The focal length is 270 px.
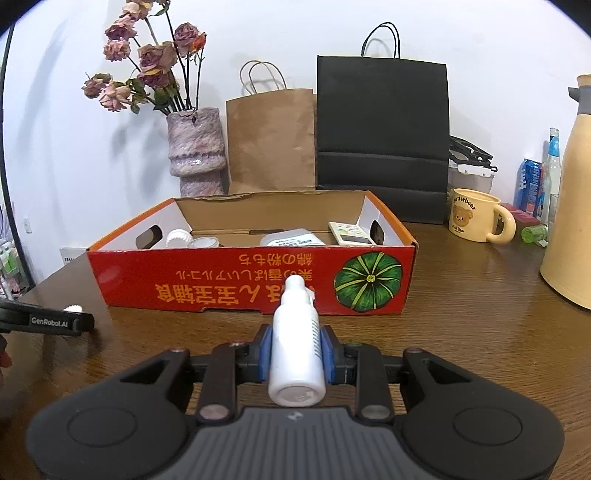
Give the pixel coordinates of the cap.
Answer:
[72, 308]

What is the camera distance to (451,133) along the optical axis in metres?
0.507

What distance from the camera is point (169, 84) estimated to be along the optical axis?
0.424m

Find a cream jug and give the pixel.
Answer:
[571, 206]

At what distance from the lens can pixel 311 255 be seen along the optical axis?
0.220 metres

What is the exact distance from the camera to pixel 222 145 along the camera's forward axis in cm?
57.6

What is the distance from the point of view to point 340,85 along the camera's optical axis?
429 millimetres

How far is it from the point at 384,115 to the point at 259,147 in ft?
0.886

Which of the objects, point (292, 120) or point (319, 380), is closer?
point (319, 380)

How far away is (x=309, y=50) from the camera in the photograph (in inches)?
18.99

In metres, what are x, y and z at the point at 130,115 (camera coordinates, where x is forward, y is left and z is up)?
(0.627, 0.504, 0.461)

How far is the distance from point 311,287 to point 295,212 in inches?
9.06

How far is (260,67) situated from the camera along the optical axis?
0.521 meters

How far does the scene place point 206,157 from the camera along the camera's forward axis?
54.4cm

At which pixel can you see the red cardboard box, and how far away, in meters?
[255, 284], 0.237 meters

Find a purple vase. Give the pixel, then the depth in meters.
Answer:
(195, 150), 0.523 meters

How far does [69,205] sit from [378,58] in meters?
1.179

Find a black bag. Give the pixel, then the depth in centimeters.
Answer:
(382, 129), 44.7 centimeters

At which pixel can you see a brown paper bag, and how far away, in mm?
(272, 140), 539 mm

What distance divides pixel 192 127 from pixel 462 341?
1.955 ft

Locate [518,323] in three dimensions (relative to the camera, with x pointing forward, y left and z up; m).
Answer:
(0.214, -0.234, -0.060)

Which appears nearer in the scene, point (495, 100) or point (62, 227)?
point (495, 100)

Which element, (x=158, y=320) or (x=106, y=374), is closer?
(x=106, y=374)
